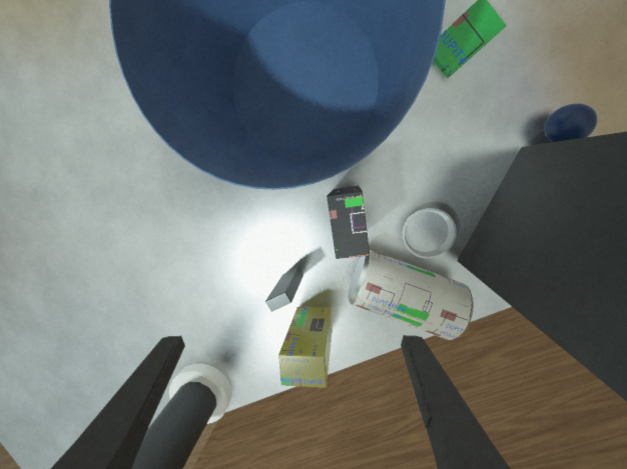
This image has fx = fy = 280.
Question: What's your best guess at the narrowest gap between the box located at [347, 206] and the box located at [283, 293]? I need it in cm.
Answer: 6.7

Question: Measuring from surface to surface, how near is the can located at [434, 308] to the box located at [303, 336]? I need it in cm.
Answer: 3.5

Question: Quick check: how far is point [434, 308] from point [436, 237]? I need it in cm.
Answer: 8.8

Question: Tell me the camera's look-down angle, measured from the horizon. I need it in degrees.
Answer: 75

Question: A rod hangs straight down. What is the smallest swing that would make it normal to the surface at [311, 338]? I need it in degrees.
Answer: 90

